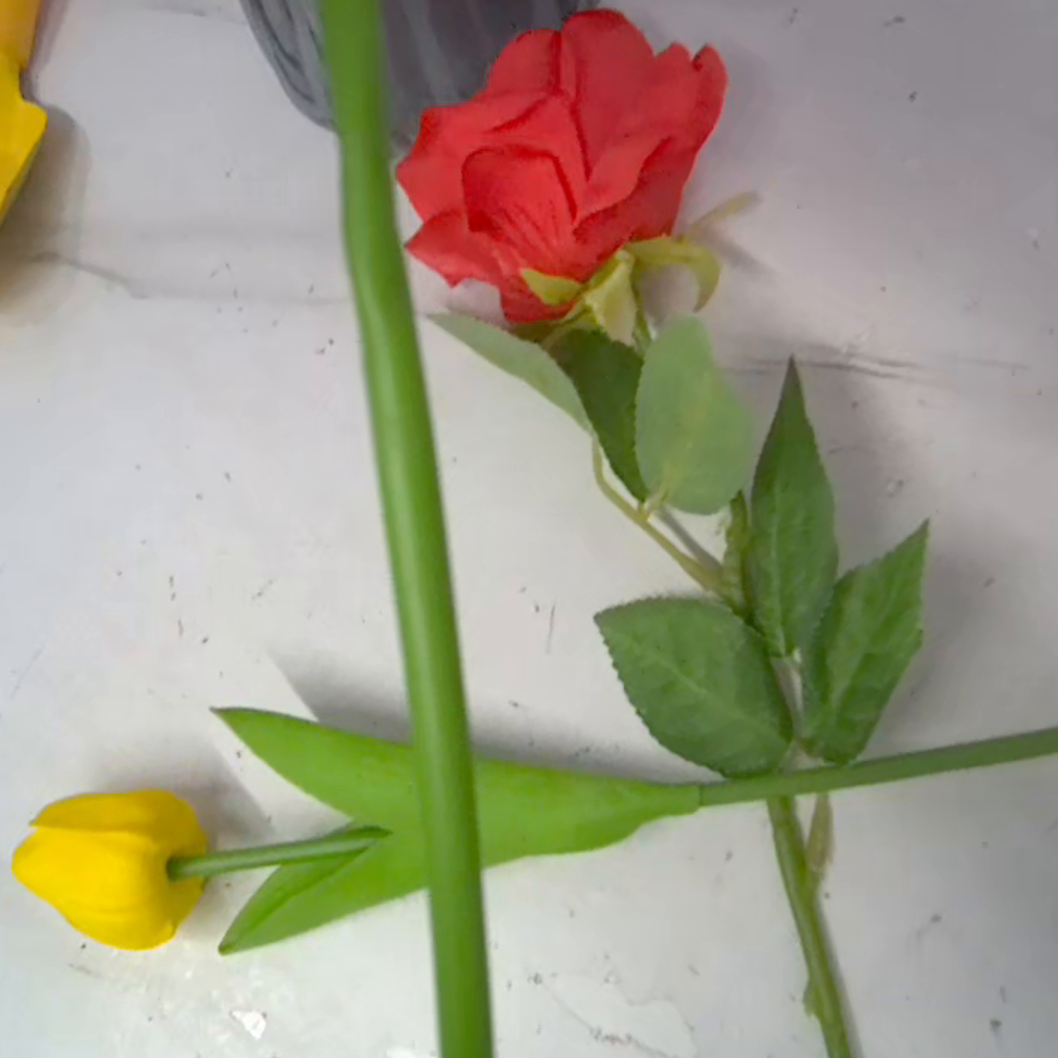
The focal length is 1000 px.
**From the camera, how far is the long green stem near column 455, row 991? Roughly is fine. Spell it out.**
eight centimetres

**what depth is the yellow tulip near column 97, row 848 at
Roughly is fine. Spell it out.**
twenty-three centimetres

**Measured side to side, is the yellow tulip near column 97, row 848 larger than 2 centimetres?**
yes

**How far does the yellow tulip near column 97, row 848 sit from the long green stem near column 455, row 991? Roughly is fine. Spell it out.**
eighteen centimetres

